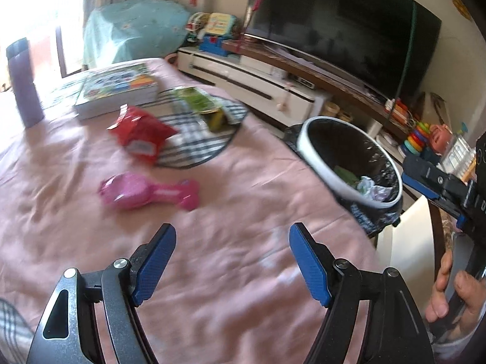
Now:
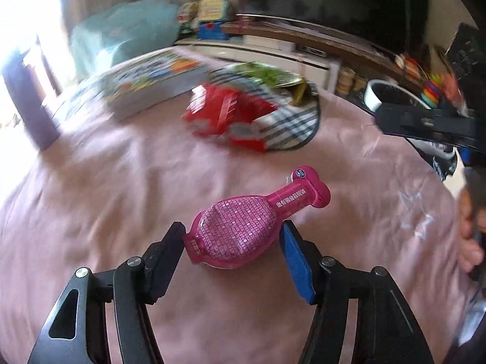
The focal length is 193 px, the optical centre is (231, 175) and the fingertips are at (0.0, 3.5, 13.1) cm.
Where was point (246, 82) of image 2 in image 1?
[184, 104]
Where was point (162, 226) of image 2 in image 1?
[75, 200]
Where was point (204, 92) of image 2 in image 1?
[124, 113]
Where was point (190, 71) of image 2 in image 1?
[142, 89]
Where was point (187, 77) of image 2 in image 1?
[137, 94]
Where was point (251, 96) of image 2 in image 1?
[160, 120]
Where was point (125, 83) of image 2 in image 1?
[95, 89]
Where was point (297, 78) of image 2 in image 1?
[217, 107]
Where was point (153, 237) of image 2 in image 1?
[67, 205]
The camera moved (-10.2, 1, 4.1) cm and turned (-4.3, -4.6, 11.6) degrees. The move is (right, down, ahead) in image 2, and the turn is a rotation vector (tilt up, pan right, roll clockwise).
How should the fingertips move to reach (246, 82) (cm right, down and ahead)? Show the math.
Same point in image 1: (184, 104)
Lens distortion: too large to triangulate
Depth ≈ 25.8 cm
Right of the camera ≈ 2.2 cm
Down from the camera ≈ -13.6 cm
Offset = (right, down, depth) − fingertips = (2.2, -13.6, 25.8) − (0.0, 3.5, 13.1) = (2.2, -17.1, 12.7) cm
Between the fingers? no
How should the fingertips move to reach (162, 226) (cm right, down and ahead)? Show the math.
Same point in image 1: (75, 200)
Lens distortion: too large to triangulate
Depth ≈ 13.2 cm
Right of the camera ≈ -5.0 cm
Down from the camera ≈ 3.7 cm
Offset = (right, down, depth) − fingertips = (-5.0, 3.7, 13.2) − (0.0, 3.5, 13.1) = (-5.0, 0.2, 0.1) cm
Between the fingers? maybe
